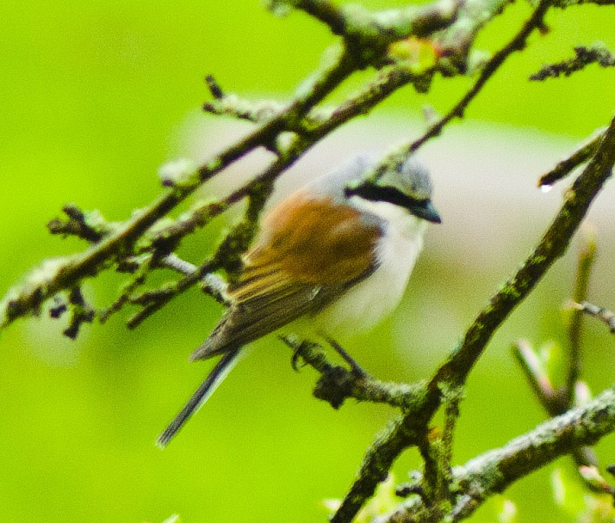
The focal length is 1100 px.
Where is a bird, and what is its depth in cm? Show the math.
Location: (322, 262)
Endpoints: (157, 443), (425, 169)
Size in pixels = √((425 - 157)² + (443 - 169)²) = 383 px
True size ≈ 14.5 cm
Depth = focal length × true size / size in pixels = 1100 × 14.5 / 383 = 41.6 cm
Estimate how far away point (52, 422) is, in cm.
48.2
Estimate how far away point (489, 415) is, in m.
0.500
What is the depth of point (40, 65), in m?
0.487
